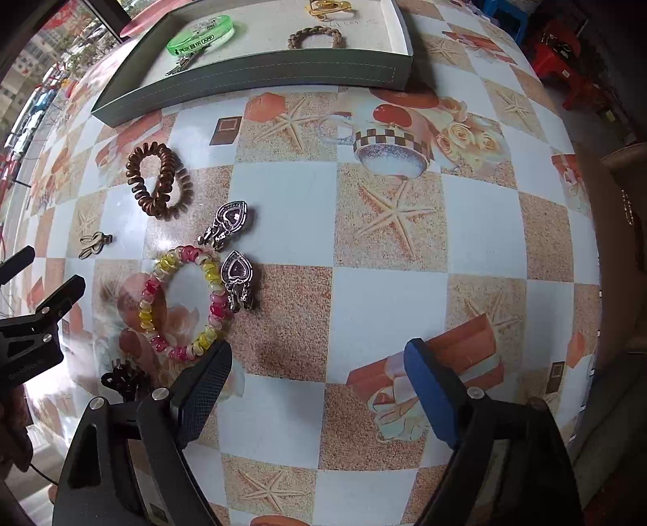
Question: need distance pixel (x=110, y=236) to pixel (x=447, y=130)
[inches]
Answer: 10.6

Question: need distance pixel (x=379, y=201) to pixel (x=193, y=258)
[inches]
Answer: 4.5

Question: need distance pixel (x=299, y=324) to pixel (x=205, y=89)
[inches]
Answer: 7.6

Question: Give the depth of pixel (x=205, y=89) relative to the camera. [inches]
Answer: 5.6

